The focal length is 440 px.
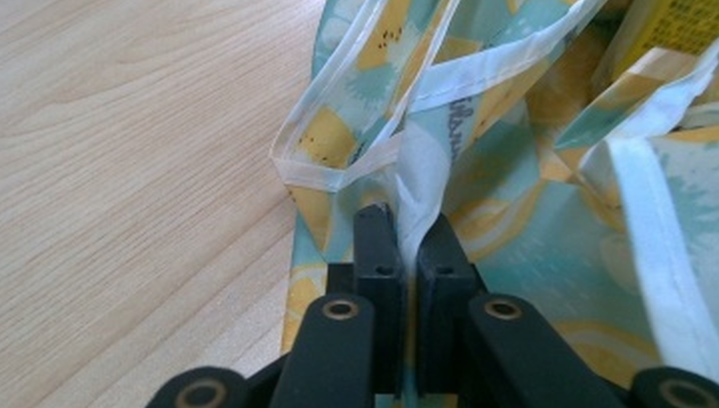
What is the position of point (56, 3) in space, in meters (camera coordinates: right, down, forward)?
(-0.142, -0.094, 0.202)

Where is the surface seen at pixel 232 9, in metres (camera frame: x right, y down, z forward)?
(-0.056, -0.085, 0.191)

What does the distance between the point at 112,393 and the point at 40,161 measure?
0.312ft

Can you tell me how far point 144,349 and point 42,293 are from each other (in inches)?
1.68

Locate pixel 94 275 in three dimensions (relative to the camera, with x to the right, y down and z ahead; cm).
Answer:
(-8.7, 2.3, 13.9)

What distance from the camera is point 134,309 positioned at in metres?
0.13

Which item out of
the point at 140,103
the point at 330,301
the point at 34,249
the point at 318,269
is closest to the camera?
the point at 330,301

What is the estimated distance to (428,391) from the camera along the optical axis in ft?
0.27

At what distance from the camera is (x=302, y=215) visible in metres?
0.13

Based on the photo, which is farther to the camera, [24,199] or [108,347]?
[24,199]

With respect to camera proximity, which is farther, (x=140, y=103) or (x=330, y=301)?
(x=140, y=103)

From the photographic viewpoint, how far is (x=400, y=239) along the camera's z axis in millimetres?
95

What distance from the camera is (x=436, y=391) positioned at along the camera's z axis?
0.08 m

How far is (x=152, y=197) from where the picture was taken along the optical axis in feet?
0.49

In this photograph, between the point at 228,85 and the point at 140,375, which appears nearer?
the point at 140,375

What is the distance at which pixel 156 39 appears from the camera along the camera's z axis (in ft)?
0.61

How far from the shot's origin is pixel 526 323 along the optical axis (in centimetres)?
6.8

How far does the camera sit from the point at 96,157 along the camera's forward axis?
160 mm

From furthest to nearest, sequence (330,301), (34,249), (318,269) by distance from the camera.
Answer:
(34,249)
(318,269)
(330,301)

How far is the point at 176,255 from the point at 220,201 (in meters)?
0.02

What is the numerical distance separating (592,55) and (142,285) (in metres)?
0.18

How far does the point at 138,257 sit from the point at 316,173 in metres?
0.07
